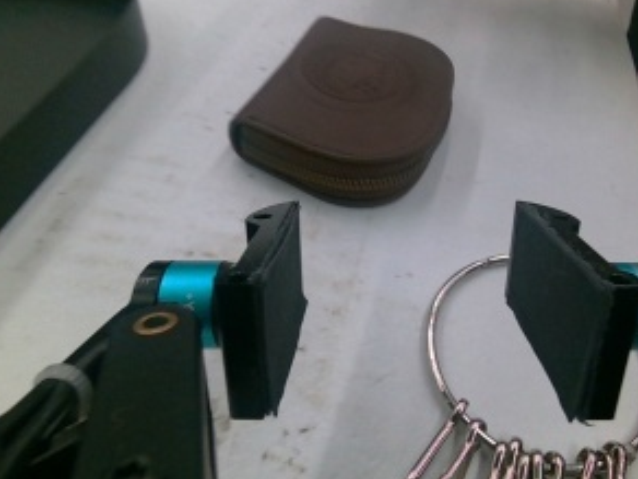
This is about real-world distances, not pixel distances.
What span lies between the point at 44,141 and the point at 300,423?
15.3 centimetres

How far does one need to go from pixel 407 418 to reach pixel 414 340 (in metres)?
0.029

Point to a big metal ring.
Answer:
(429, 337)

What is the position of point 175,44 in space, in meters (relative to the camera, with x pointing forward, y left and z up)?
(0.276, 0.081, 0.111)

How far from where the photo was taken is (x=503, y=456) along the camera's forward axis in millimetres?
148

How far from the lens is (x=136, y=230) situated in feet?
0.648

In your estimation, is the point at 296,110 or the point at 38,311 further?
the point at 296,110

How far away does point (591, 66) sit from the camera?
0.291 metres

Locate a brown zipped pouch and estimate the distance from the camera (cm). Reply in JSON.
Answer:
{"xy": [350, 121], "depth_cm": 20.2}

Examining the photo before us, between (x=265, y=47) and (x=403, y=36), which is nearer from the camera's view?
(x=403, y=36)

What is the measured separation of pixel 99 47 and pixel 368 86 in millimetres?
122

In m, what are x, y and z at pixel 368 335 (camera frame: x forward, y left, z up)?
(0.174, -0.018, -0.035)

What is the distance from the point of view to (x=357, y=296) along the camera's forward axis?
0.183 m

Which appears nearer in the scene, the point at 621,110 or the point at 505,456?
the point at 505,456

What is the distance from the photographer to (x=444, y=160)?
23.1 cm

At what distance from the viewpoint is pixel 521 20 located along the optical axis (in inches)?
12.58

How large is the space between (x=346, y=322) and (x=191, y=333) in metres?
0.113

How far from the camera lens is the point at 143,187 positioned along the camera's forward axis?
211 millimetres

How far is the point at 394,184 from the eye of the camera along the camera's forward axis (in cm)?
20.1
